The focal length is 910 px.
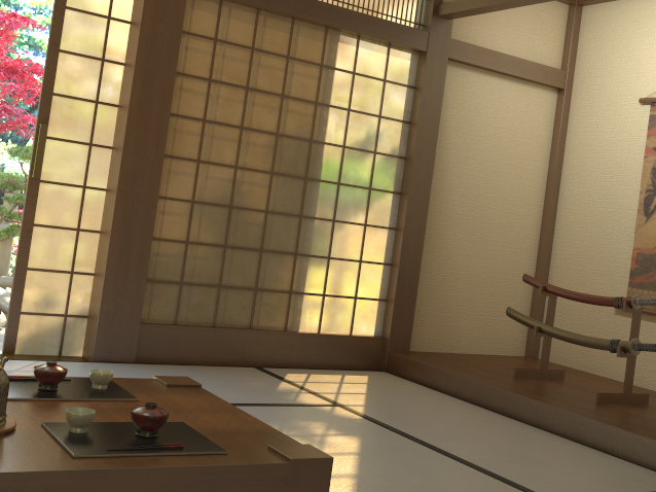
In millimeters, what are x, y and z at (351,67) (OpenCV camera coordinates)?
(155, -1196, 6053)

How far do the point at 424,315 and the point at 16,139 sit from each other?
6.58m

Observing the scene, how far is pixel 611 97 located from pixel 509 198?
3.46 ft

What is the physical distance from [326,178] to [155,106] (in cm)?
130

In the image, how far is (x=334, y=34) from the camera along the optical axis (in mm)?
5963

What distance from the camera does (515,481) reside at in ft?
12.6

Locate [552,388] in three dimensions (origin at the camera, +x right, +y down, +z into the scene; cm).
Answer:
(138, 87, 564)

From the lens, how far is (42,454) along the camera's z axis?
218 cm

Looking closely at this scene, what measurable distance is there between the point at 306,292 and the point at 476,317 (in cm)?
148

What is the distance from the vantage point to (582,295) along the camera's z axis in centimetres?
567

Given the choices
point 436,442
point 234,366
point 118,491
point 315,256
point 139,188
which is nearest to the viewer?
point 118,491

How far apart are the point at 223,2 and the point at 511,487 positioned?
335 centimetres

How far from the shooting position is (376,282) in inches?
249

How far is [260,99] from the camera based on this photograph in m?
5.73

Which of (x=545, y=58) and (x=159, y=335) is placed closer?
(x=159, y=335)

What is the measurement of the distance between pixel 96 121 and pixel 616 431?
3.33 meters

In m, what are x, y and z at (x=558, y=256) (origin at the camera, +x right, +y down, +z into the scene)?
(1.77, 0.08, 6.98)

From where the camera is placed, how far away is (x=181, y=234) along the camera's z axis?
218 inches

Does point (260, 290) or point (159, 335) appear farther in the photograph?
point (260, 290)

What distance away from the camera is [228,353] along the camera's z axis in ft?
18.8

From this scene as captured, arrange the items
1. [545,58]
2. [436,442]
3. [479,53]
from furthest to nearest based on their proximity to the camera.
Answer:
[545,58] → [479,53] → [436,442]

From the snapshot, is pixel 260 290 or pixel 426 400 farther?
pixel 260 290

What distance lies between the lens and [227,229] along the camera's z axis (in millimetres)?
5695
